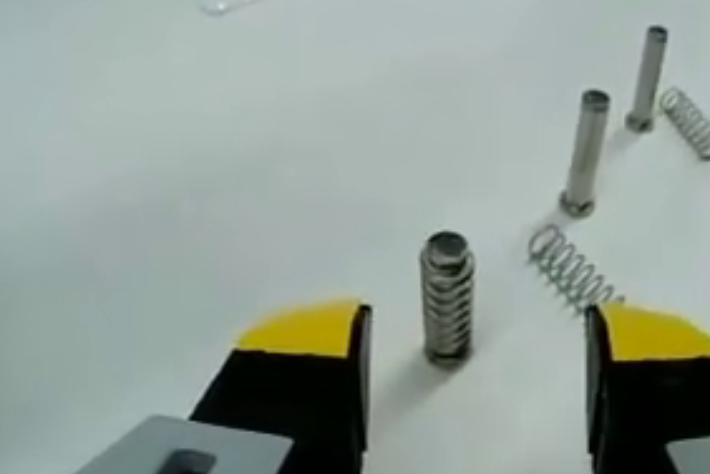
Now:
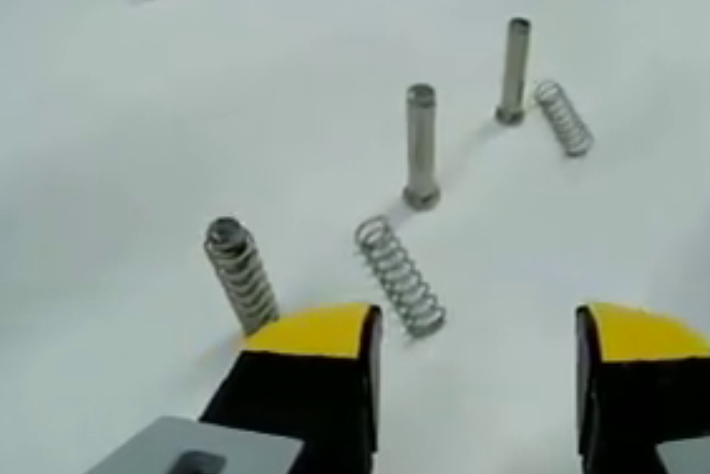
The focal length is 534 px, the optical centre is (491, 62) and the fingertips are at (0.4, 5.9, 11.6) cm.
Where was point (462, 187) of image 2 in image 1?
[610, 194]
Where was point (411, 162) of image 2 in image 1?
[575, 167]
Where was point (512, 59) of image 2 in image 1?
[648, 66]
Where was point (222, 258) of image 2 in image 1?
[437, 275]
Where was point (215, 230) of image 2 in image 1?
[433, 246]
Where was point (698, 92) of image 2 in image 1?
out of view
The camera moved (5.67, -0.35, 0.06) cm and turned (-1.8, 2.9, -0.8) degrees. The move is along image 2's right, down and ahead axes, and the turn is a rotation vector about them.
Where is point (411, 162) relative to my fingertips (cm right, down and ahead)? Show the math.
Match in image 1: (575, 167)
Lens distortion: small
Corrected for the turn = (575, 167) rotated by (1.8, -2.9, 0.8) degrees = (546, 150)
Disparity in x = 546 - 411 = 135 px
Pixels from centre = 546 - 491 = 55 px
Depth = (focal length · move right - pixels from centre · move ahead) / disparity = (534 · 5.67 - 55 · 0.06) / 135 = (3027.78 - 3.3) / 135 = 3024.48 / 135 = 22.4 cm
Right of the camera = (x - centre x) · depth / focal length = (411 - 491) · 22.4 / 534 = -3.4 cm
Down from the camera = (y - centre y) · depth / focal length = (162 - 62) · 22.4 / 534 = 4.2 cm
Offset = (right, down, depth) - fingertips = (-3.4, 4.2, 22.4) - (0.4, 5.9, 11.6) = (-3.8, -1.7, 10.8) cm
If I closed now, would that point be between the fingertips? no
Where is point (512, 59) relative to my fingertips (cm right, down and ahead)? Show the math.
Match in image 1: (648, 66)
Lens distortion: small
Corrected for the turn = (648, 66) rotated by (1.8, -2.9, 0.8) degrees = (619, 51)
Disparity in x = 619 - 512 = 107 px
Pixels from centre = 619 - 491 = 128 px
Depth = (focal length · move right - pixels from centre · move ahead) / disparity = (534 · 5.67 - 128 · 0.06) / 107 = (3027.78 - 7.68) / 107 = 3020.1 / 107 = 28.2 cm
Right of the camera = (x - centre x) · depth / focal length = (512 - 491) · 28.2 / 534 = 1.1 cm
Down from the camera = (y - centre y) · depth / focal length = (59 - 62) · 28.2 / 534 = -0.2 cm
Offset = (right, down, depth) - fingertips = (1.1, -0.2, 28.2) - (0.4, 5.9, 11.6) = (0.7, -6.1, 16.6) cm
If I closed now, would that point be between the fingertips? no
